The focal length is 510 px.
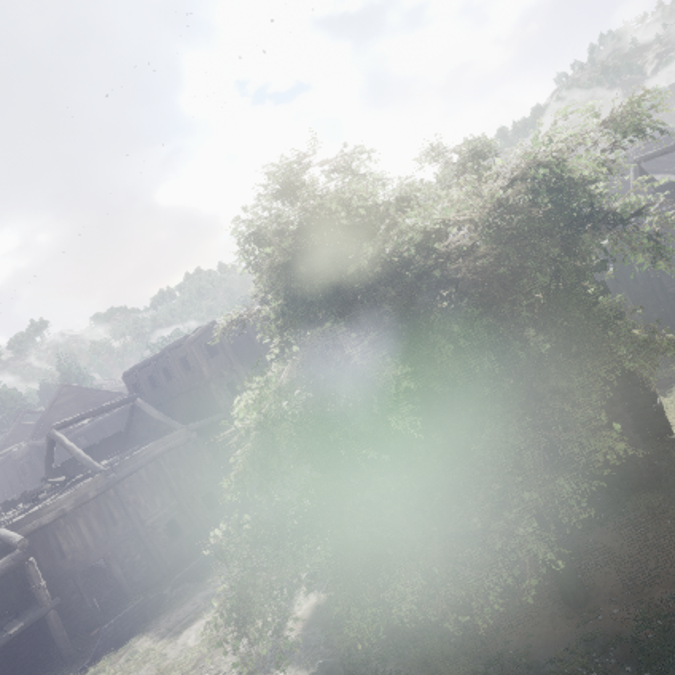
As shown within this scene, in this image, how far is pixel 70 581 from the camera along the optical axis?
22.8 metres

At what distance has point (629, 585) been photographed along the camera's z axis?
1171 cm

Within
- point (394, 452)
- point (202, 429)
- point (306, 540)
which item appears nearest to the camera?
point (306, 540)

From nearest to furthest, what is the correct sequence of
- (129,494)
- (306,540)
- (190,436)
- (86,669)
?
1. (306,540)
2. (86,669)
3. (129,494)
4. (190,436)

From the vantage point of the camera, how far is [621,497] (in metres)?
15.0

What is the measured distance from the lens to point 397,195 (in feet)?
33.1

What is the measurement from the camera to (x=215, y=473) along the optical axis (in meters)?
28.7

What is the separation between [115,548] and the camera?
24335mm

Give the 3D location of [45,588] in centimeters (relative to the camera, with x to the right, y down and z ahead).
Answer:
(-1123, 954, 2038)

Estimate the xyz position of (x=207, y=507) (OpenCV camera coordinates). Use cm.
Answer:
(-753, 970, 3035)

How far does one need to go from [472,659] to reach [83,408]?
131ft

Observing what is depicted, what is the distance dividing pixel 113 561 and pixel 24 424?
35235mm

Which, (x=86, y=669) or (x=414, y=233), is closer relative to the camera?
(x=414, y=233)

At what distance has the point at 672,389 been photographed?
20.5 m

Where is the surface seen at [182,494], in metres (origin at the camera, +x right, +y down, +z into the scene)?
(-8.06, 8.03, 27.14)

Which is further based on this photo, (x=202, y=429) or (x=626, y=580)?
(x=202, y=429)

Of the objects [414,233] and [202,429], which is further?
[202,429]

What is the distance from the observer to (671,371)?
2213 centimetres

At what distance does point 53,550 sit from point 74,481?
148 inches

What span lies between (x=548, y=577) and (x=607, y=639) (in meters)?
2.49

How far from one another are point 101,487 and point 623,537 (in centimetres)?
2174

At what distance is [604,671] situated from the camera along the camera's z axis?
394 inches

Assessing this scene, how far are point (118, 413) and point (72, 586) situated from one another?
21.4 m
